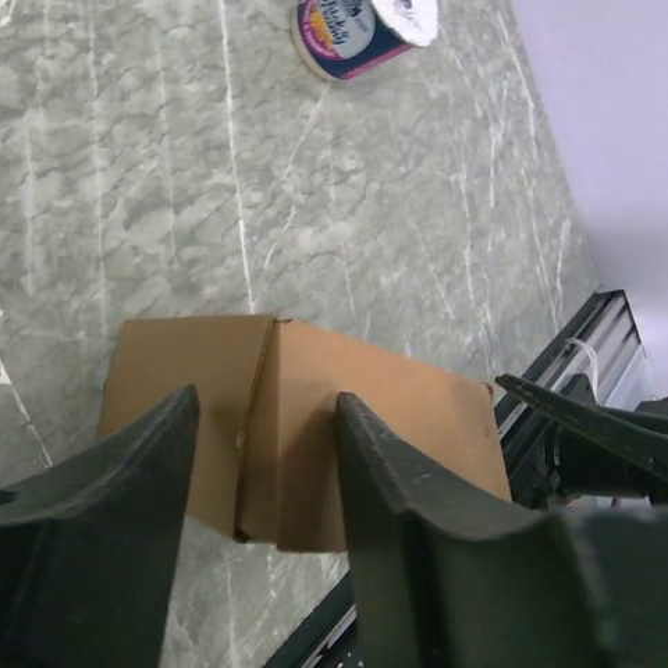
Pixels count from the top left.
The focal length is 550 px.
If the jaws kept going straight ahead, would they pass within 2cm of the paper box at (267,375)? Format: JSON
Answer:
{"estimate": true}
